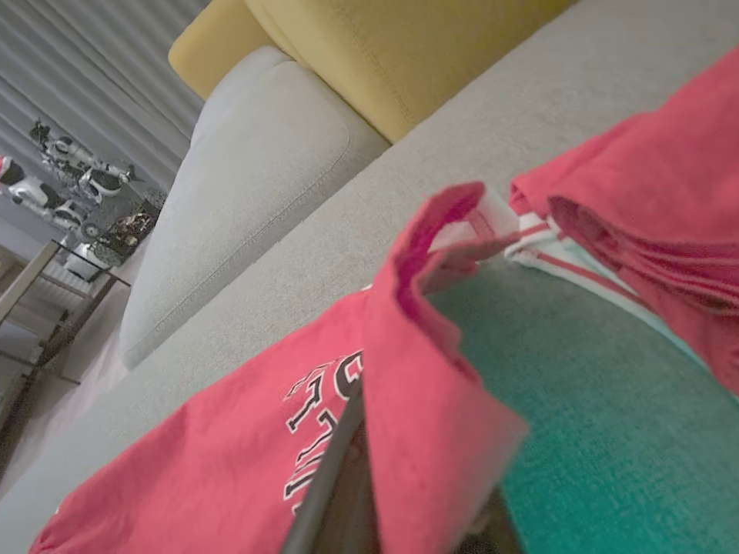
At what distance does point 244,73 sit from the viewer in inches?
69.85

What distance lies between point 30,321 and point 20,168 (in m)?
1.21

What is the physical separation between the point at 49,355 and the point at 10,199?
5.567ft

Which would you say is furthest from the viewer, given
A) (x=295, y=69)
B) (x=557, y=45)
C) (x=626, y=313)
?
(x=295, y=69)

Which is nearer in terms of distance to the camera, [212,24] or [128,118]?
[212,24]

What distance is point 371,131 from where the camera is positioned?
0.60 meters

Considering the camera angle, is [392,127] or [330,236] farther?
[392,127]

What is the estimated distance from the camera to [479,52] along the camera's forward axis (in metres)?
0.44

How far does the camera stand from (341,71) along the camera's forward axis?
534 millimetres

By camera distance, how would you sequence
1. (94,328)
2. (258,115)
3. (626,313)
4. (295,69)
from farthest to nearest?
(94,328)
(295,69)
(258,115)
(626,313)

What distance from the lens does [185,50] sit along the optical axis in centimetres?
243.1

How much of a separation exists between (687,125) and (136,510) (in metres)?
0.27

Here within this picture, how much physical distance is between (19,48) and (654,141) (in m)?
4.03

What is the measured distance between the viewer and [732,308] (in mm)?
90

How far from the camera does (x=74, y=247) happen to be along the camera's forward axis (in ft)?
10.33

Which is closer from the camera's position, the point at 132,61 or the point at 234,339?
the point at 234,339

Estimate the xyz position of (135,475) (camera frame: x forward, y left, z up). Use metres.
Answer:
(0.180, 0.111, -0.094)

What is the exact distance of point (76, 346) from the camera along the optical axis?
235.4 centimetres

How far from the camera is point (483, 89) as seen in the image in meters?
0.32

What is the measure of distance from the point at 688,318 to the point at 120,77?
3.86m

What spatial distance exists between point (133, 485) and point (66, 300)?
3491 millimetres

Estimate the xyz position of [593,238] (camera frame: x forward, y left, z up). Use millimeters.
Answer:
(131, -80, 14)

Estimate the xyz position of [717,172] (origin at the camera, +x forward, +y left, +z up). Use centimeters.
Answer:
(10.3, -10.1, 3.1)
